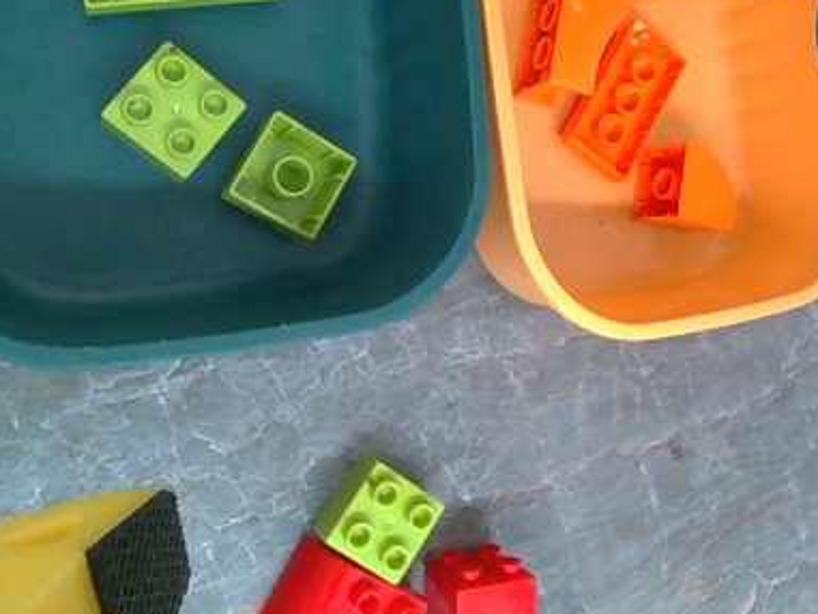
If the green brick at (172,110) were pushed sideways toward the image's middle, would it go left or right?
right
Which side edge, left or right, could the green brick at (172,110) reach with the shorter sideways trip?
left
